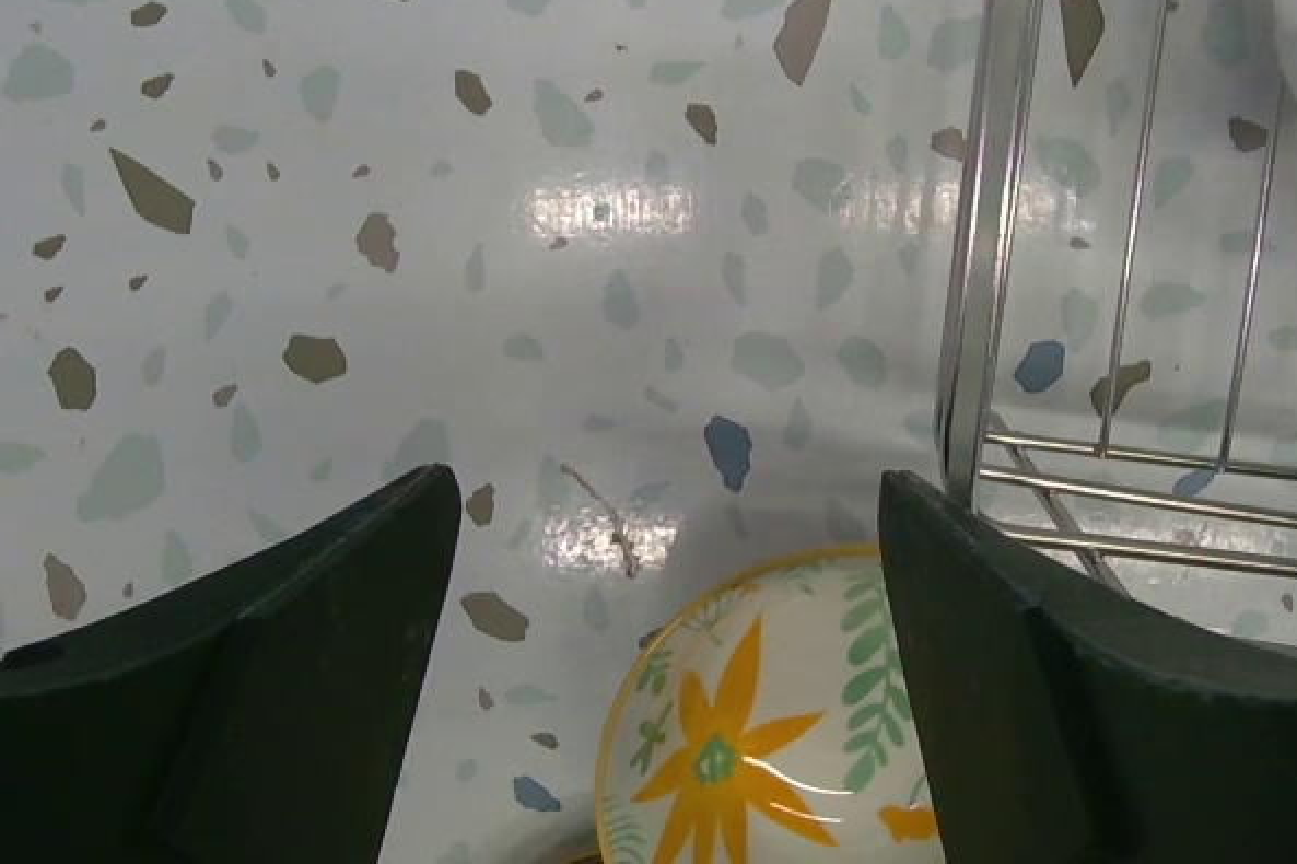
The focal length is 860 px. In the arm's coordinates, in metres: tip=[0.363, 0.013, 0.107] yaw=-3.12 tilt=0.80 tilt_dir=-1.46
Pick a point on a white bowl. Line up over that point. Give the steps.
White bowl: pixel (760, 742)
Going straight down, the gripper lands at: (710, 418)
Error right in the picture: about 0.015 m
Error up in the picture: about -0.089 m
Picture right, in the arm's axes = (cos(yaw), sin(yaw)) = (cos(-3.12), sin(-3.12)) = (-1.000, -0.022)
Picture up, in the arm's axes = (-sin(yaw), cos(yaw)) = (0.022, -1.000)
Move = error right * picture right + error up * picture up = 0.015 * (-1.000, -0.022) + (-0.089) * (0.022, -1.000) = (-0.017, 0.089) m
Target = tip + move = (0.363, 0.013) + (-0.017, 0.089) = (0.346, 0.102) m
Length of the move = sqrt((-0.017)^2 + 0.089^2) = 0.091 m
Lined up before moving (within 0.02 m)? 0.091 >= 0.02, so no
